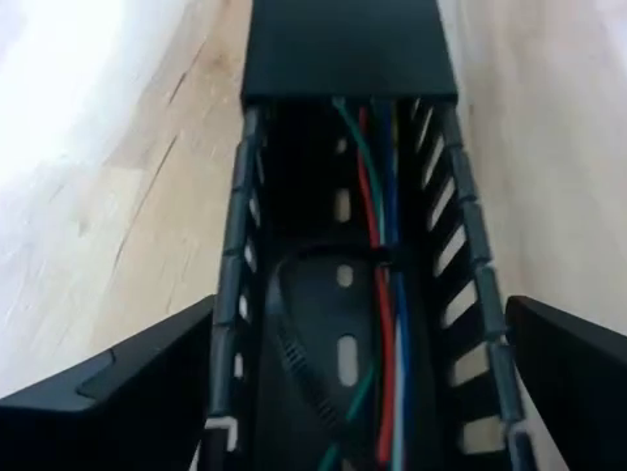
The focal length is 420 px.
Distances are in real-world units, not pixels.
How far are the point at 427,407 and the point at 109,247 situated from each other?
4.21 inches

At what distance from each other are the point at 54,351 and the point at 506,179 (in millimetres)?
155

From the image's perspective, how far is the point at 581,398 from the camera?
77 mm

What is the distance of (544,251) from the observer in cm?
13.6

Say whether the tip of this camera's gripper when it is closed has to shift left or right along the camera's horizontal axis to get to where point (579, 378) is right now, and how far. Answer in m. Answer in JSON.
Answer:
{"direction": "right", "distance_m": 0.036}

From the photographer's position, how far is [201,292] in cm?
12.9

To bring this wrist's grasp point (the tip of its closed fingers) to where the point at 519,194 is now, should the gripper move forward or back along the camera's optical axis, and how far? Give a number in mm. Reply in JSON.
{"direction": "forward", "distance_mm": 38}

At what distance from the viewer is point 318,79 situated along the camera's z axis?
0.106 metres

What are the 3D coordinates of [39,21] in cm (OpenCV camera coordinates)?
(-12.0, -9.4, 19.1)

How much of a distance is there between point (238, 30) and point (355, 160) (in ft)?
0.343

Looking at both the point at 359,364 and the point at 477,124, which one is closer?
the point at 359,364

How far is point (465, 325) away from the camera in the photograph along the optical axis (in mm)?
91

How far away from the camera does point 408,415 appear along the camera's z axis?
10.8 cm

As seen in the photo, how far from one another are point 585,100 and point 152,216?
17.7 cm

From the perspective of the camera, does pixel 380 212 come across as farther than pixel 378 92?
Yes

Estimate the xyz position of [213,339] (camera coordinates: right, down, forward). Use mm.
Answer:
(-19, 19, 80)

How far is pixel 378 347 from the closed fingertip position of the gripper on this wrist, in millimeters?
14

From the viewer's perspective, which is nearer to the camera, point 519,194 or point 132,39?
point 519,194

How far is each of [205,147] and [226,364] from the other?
10.0 centimetres

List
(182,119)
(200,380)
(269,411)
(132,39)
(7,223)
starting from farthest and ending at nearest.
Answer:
1. (132,39)
2. (182,119)
3. (7,223)
4. (269,411)
5. (200,380)

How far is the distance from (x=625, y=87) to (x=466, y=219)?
5.71 inches

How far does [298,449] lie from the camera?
0.107m

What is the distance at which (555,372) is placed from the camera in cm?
8.4

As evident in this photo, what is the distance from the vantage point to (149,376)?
0.069 meters

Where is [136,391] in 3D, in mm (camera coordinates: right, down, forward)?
(-27, 24, 65)

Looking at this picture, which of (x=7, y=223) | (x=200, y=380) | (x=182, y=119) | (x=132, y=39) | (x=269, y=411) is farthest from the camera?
(x=132, y=39)

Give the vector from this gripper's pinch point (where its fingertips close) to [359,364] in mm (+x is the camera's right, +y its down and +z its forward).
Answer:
(-2, 15, 7)
